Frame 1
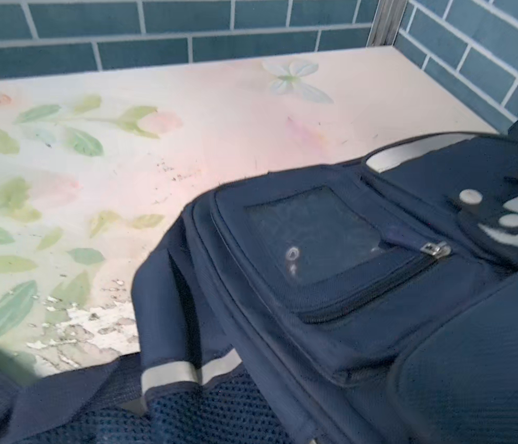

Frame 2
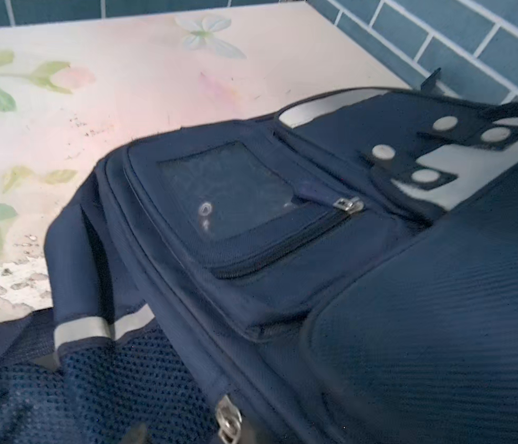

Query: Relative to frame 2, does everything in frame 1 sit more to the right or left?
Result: right
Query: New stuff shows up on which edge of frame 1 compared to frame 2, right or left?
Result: left
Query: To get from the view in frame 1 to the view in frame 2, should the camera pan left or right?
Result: right
